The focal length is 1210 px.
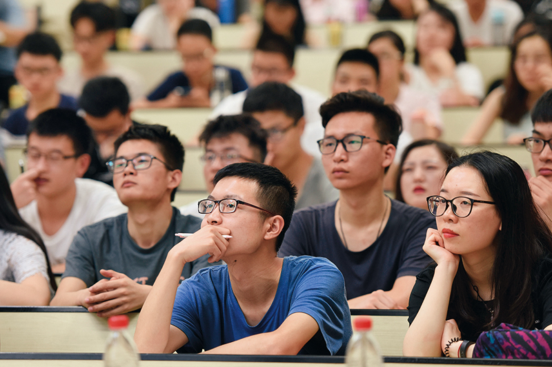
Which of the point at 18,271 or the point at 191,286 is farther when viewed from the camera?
the point at 18,271

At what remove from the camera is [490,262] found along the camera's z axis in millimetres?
3316

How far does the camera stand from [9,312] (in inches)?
148

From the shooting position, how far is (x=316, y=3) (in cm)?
1229

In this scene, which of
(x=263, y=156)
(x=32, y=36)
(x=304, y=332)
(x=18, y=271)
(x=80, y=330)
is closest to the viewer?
(x=304, y=332)

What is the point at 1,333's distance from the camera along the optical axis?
12.5ft

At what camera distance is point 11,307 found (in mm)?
3748

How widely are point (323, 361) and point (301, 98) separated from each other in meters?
3.56

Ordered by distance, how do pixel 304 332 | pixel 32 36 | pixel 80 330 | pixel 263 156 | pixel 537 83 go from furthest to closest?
pixel 32 36, pixel 537 83, pixel 263 156, pixel 80 330, pixel 304 332

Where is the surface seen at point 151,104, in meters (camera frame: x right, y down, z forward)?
(-0.93, -0.59, 9.02)

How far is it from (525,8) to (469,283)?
848 cm

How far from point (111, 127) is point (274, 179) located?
3.86 meters

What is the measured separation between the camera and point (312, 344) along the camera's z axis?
3.23m

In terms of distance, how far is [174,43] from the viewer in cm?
1149

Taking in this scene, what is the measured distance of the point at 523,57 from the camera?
6992 millimetres

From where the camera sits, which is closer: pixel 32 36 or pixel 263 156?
pixel 263 156

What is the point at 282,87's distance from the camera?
6.07 metres

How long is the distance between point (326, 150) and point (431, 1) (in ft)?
22.3

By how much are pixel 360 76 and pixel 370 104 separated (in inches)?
88.6

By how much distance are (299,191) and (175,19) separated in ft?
18.7

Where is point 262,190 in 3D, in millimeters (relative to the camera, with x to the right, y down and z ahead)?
(-38, 20, 3416)

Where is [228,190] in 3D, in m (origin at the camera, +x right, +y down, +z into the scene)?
(-0.13, 0.02, 3.38)

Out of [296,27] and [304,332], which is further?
[296,27]
